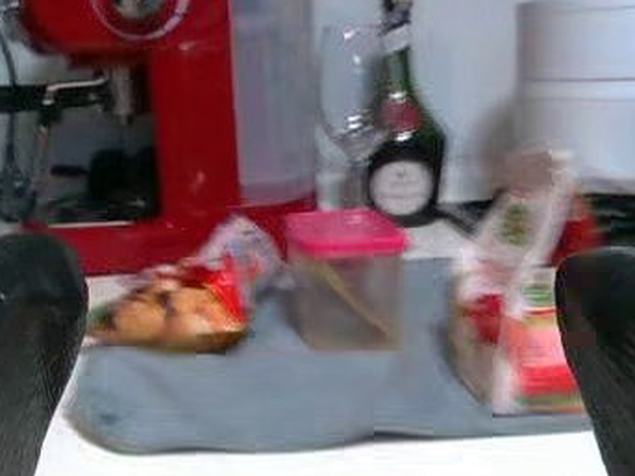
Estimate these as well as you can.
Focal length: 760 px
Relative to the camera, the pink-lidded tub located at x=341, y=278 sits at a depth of 418 mm.
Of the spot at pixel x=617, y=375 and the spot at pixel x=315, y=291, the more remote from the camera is the spot at pixel x=315, y=291.
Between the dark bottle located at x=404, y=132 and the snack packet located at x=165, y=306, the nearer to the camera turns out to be the snack packet.
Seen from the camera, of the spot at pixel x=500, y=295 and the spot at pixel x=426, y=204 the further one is the spot at pixel x=426, y=204.
